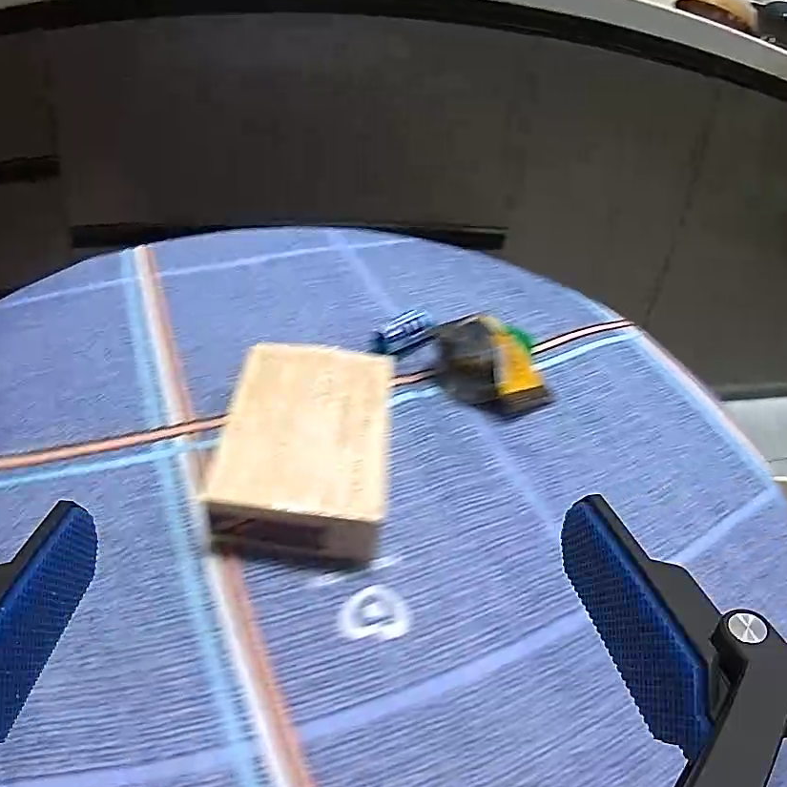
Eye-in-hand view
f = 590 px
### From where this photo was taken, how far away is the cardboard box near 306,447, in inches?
10 inches

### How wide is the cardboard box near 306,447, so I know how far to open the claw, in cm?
7 centimeters

